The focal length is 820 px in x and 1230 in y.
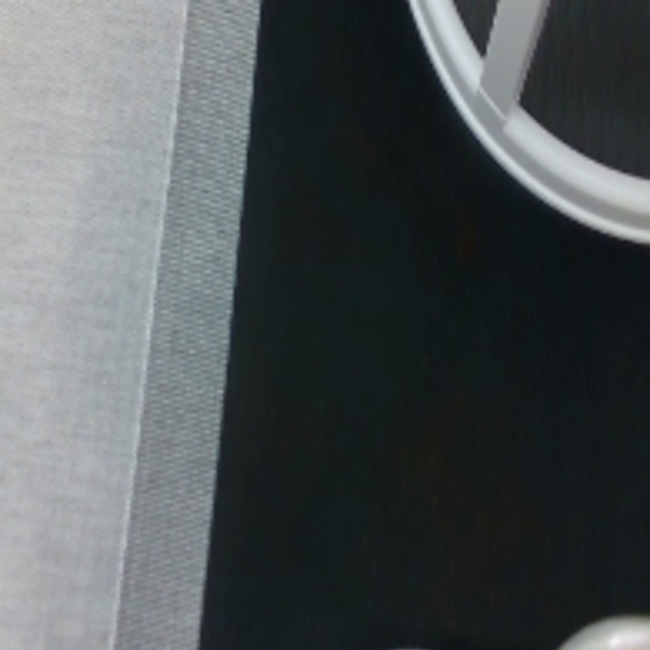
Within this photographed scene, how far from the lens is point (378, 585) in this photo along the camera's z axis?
16.20 inches

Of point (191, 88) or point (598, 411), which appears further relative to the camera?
point (191, 88)

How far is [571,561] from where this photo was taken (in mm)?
412

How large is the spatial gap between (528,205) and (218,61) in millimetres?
182

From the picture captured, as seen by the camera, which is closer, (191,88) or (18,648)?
(18,648)

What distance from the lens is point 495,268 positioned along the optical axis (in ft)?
1.445

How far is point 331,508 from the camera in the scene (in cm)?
41.9

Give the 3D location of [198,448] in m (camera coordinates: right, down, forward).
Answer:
(-0.066, 0.043, 0.427)

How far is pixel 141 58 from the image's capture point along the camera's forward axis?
18.42 inches

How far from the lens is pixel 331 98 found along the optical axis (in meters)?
0.460

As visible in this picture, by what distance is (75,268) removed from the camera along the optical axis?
44.6 cm

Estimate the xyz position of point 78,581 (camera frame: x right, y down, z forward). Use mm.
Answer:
(-123, 85, 417)

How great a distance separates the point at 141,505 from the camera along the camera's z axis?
423 millimetres

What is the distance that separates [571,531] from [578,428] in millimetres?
36

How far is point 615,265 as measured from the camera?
43.9 centimetres

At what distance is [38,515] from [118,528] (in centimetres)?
4.1

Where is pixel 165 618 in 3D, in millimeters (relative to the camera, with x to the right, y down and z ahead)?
(-79, 97, 412)

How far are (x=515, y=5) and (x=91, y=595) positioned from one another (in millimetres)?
277

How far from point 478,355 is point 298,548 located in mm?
116

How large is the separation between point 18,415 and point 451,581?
0.754 feet
